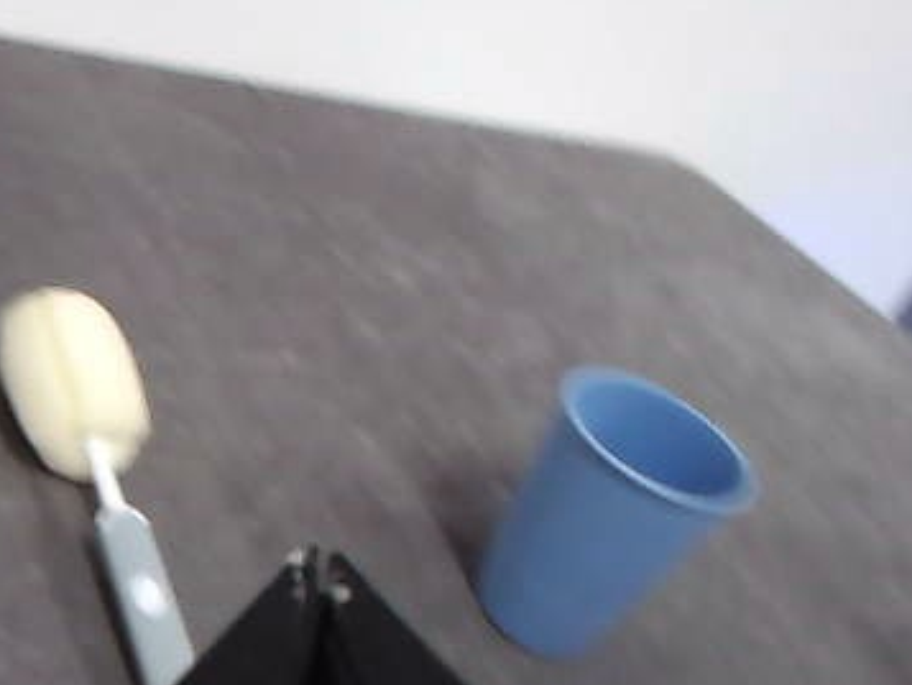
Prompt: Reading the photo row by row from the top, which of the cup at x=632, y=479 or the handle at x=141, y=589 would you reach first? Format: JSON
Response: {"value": "the cup"}

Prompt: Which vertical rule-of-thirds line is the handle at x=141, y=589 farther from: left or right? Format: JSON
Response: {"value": "right"}

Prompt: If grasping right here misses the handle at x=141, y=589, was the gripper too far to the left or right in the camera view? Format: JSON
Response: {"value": "right"}

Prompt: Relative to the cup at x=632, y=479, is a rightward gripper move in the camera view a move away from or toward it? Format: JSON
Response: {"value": "toward"}

